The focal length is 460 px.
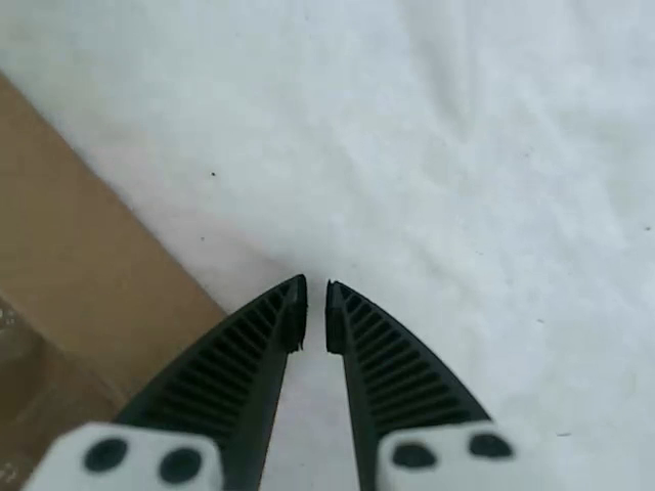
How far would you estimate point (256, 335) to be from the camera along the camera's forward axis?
10.9cm

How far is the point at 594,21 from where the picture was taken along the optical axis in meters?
0.102

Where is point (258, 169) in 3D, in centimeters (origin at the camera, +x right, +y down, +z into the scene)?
(-1.7, -1.9, 12.3)

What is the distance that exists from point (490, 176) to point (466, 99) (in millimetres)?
20

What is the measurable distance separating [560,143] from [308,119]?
0.202 ft

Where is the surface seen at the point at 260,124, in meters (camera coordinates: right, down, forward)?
(-0.016, -0.029, 0.118)

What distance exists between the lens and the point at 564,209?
0.119 metres

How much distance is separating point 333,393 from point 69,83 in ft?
0.383

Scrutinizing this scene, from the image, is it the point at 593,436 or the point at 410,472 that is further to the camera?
the point at 593,436

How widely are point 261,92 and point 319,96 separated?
0.015 metres

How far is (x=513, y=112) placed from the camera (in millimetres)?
111

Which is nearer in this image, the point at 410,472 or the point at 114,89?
the point at 410,472

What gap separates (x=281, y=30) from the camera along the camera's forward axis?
10.9 centimetres

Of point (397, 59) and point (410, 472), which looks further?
point (397, 59)

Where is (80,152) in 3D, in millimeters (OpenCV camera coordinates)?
(-66, -24, 127)

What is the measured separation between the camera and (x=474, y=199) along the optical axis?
120mm

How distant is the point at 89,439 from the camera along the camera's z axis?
0.076 meters

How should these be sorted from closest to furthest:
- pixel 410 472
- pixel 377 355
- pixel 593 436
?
1. pixel 410 472
2. pixel 377 355
3. pixel 593 436

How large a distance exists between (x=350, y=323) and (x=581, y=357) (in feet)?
0.237

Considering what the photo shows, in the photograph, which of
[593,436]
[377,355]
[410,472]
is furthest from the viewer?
[593,436]

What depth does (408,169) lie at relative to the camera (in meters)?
0.119

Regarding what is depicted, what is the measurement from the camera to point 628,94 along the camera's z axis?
0.350 ft

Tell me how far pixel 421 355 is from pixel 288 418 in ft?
0.239
